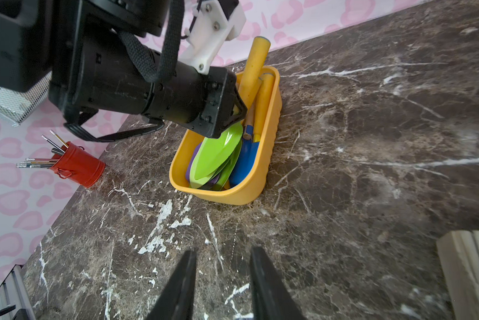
Work out how far the gripper fingertips are from the longest yellow handle at <261, 46>. Give it in cm. Reply in plain English. Roughly 26.6 cm.
